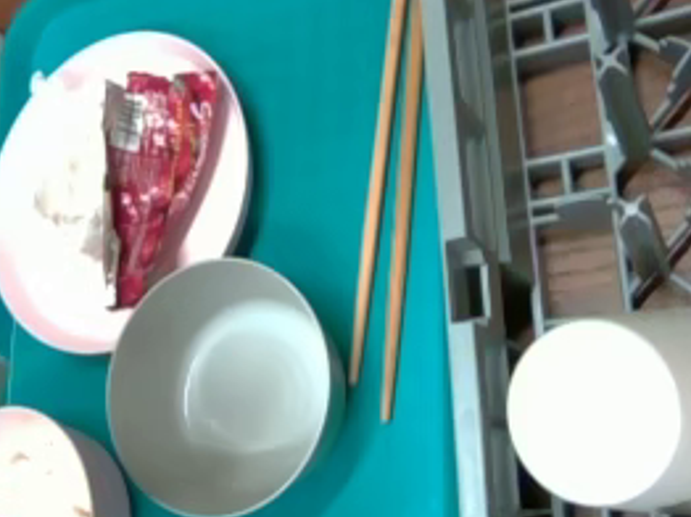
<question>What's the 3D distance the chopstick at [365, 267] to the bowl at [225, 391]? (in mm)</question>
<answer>96</answer>
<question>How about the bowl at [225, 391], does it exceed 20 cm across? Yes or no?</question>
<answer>no</answer>
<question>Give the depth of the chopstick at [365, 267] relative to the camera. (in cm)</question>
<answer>41.0</answer>
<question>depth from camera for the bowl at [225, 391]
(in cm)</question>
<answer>43.8</answer>
